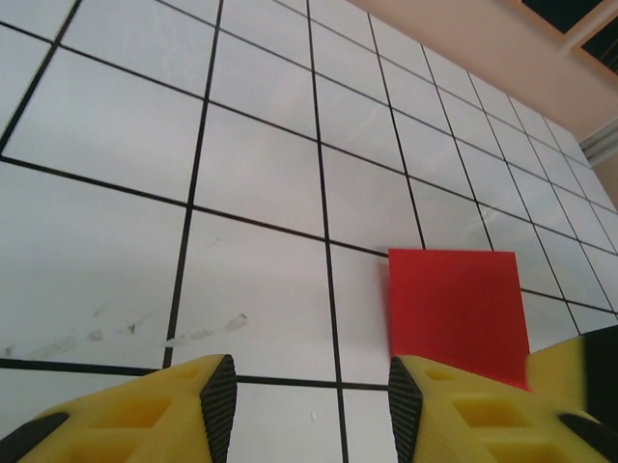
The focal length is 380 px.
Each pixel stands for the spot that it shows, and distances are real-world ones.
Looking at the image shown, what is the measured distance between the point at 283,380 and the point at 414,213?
202 millimetres

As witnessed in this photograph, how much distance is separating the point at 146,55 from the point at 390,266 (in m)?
0.24

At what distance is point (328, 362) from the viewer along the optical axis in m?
0.23

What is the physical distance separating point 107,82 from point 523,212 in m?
0.45

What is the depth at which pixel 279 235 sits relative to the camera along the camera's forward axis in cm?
25.9

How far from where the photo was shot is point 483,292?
0.26m

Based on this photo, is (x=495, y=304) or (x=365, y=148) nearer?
(x=495, y=304)

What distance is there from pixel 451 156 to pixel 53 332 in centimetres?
41.1

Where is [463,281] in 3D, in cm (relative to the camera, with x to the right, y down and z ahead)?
(11.0, 3.3, 26.6)

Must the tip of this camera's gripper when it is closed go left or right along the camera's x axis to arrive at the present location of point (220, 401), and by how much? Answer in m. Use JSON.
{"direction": "left", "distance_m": 0.020}

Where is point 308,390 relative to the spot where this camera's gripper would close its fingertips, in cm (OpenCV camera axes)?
(-0.1, 5.4, 12.0)

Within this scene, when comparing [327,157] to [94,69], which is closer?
[94,69]

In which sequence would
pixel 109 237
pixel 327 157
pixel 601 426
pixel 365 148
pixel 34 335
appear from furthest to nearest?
pixel 365 148 → pixel 327 157 → pixel 109 237 → pixel 34 335 → pixel 601 426

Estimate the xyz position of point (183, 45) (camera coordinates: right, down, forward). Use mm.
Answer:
(-100, -152, 307)

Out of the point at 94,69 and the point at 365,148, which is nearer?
the point at 94,69

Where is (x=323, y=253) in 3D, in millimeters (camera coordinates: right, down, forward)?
(12, 14, 270)

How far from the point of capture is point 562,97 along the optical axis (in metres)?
0.68

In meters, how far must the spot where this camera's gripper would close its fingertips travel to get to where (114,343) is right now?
0.13

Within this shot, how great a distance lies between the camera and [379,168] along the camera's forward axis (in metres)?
0.36

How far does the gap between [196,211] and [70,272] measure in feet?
0.25

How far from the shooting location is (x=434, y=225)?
35.4cm

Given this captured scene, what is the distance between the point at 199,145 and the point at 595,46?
0.68 meters

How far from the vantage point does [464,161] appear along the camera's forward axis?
1.475 feet

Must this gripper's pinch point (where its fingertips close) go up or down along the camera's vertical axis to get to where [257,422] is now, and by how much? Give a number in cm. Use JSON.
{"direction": "down", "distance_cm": 6.1}

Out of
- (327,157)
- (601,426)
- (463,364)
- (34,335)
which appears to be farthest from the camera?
(327,157)

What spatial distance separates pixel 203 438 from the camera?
0.232 feet

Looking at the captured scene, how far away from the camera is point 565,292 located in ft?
1.36
